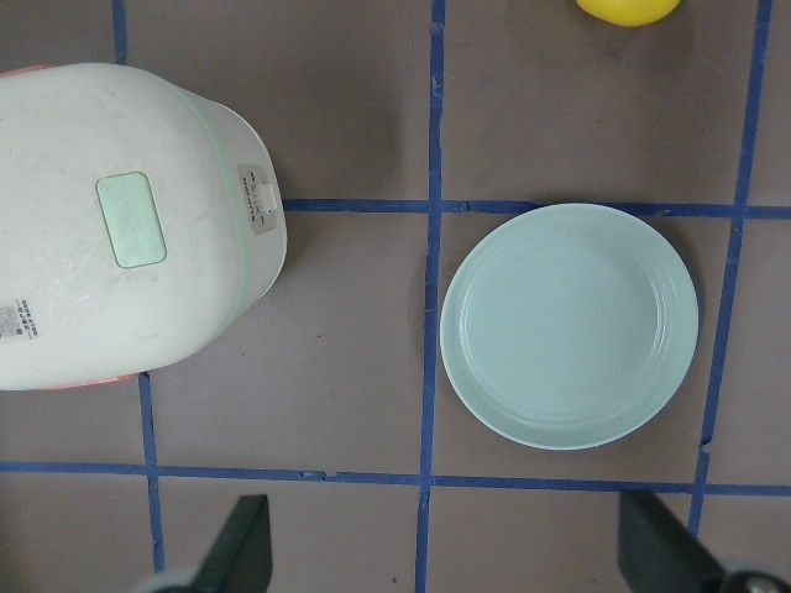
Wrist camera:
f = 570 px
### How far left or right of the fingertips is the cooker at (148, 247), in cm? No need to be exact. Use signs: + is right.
-14

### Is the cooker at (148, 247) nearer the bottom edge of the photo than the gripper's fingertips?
no

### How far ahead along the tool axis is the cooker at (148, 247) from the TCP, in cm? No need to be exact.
13

